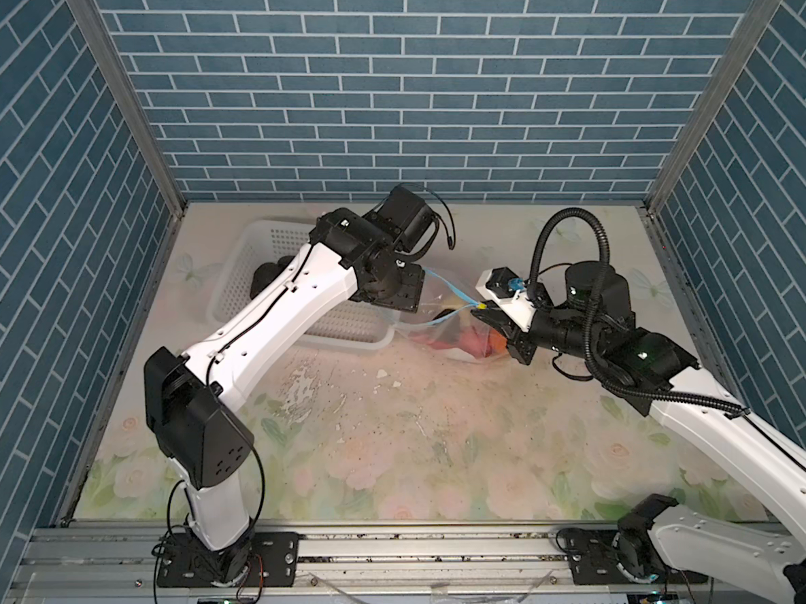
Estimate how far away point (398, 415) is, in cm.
89.9
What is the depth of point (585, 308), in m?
0.587
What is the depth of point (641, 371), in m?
0.542
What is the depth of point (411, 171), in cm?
120.0
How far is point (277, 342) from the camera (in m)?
0.487
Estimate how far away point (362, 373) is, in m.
0.946
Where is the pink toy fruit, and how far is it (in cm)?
(477, 339), 79.1 cm
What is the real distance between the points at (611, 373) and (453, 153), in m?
0.702
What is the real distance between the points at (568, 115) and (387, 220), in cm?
66.0
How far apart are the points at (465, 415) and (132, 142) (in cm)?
89.2
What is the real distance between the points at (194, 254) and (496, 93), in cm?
74.8
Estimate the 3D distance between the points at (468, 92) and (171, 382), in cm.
79.7
